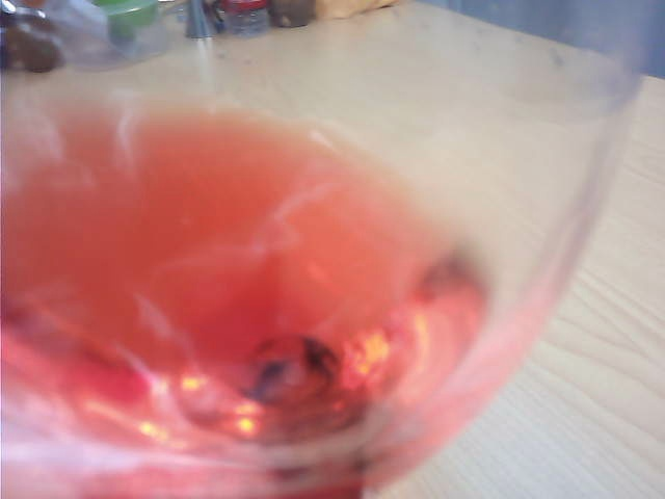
* **range to point (646, 83):** 49.6 centimeters
* **depth at point (69, 16):** 67.1 centimeters
* **true distance point (381, 79) to point (529, 418):** 50.6 centimeters
* **point (69, 16) ↔ point (446, 439) distance:** 76.0 centimeters
